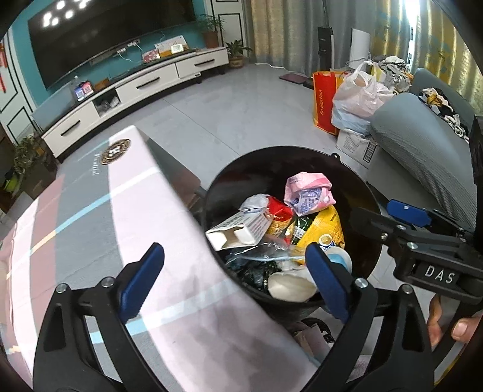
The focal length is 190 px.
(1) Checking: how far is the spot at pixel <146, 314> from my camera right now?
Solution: Approximately 150 millimeters.
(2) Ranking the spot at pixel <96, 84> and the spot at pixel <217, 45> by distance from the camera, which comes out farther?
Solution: The spot at pixel <217, 45> is farther.
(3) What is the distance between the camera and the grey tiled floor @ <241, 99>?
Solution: 1313 millimeters.
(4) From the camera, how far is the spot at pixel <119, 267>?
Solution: Approximately 185 millimeters.
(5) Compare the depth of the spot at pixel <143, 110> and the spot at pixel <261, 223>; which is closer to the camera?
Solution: The closer one is the spot at pixel <261, 223>.
